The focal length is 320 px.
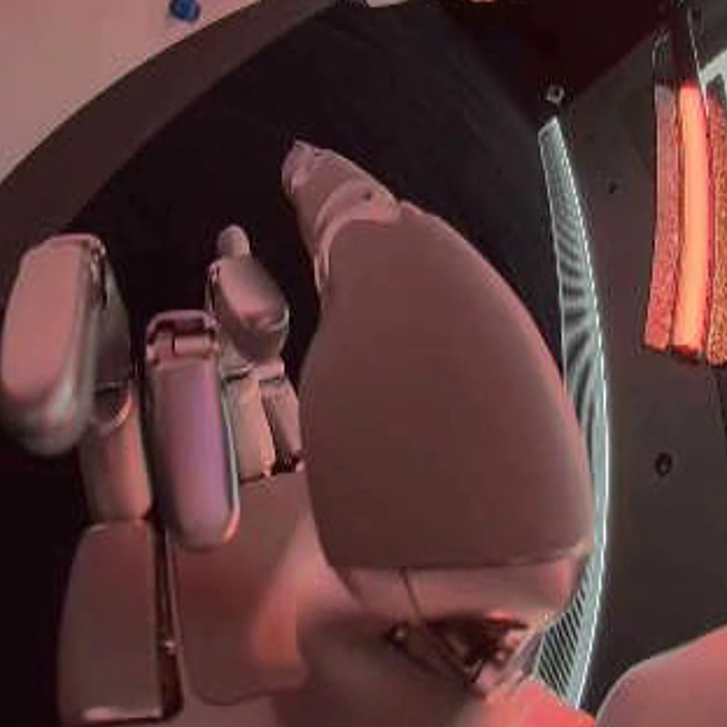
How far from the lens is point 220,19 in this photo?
22.5cm

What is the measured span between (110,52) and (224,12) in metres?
0.161

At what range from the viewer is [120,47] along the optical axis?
0.421 ft

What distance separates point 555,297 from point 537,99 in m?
1.548

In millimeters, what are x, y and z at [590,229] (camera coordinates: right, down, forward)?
(1631, -665, 1832)

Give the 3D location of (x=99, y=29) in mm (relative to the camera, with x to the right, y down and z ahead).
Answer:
(-165, -160, 100)

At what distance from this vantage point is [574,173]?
6.675ft

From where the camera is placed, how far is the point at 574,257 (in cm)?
194.4

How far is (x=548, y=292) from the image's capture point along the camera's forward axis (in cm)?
190.5

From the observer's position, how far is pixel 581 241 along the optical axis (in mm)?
1912

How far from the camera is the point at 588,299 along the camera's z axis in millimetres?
1774

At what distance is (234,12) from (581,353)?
214.1cm

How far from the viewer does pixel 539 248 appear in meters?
1.924

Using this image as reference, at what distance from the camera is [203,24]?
0.662 ft

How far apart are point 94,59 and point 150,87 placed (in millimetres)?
110

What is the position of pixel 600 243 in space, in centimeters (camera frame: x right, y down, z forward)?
(161.7, -55.6, 174.0)

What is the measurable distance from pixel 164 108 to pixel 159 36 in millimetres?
102
